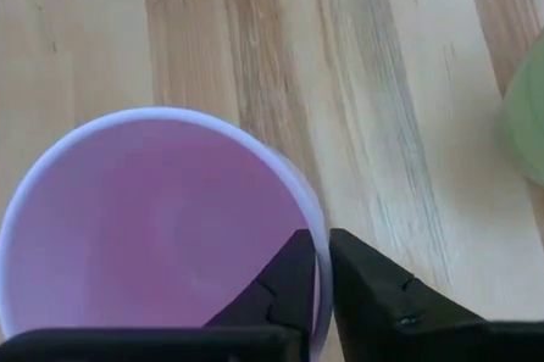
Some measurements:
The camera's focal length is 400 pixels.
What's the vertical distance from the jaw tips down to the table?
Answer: 3.2 inches
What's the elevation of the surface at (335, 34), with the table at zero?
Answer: 0.0 inches
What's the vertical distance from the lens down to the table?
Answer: 7.6 inches
